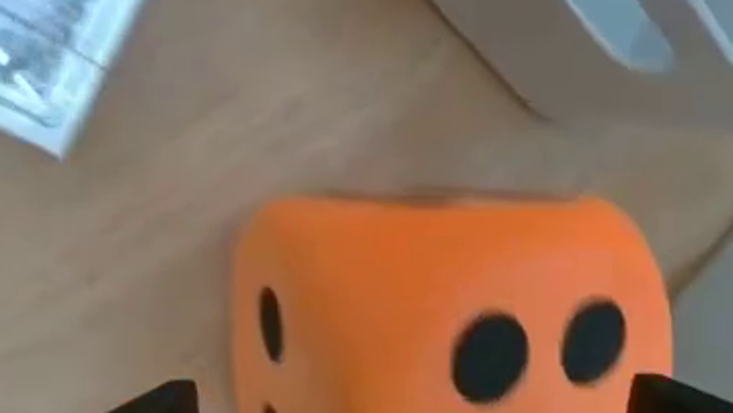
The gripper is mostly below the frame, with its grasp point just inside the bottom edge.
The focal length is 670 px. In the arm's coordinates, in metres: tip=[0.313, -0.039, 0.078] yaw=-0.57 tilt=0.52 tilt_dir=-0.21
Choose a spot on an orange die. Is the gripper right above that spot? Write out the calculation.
Orange die: at (446, 387)
Spot straight below the gripper: (403, 395)
Error right in the image ≈ 0.008 m
Error up in the image ≈ 0.000 m
Image right, in the arm's axes = (cos(yaw), sin(yaw)) = (cos(-0.57), sin(-0.57)) = (0.842, -0.540)
Image up, in the arm's axes = (-sin(yaw), cos(yaw)) = (0.540, 0.842)
Move = error right × image right + error up × image up = 0.008 × (0.842, -0.540) + 0.000 × (0.540, 0.842) = (0.007, -0.004) m
Goal = tip + move = (0.313, -0.039) + (0.007, -0.004) = (0.320, -0.043) m
Length of the move = √(0.007² + (-0.004)²) = 0.008 m
Lined up (within 0.02 m)? 0.008 < 0.02, so yes
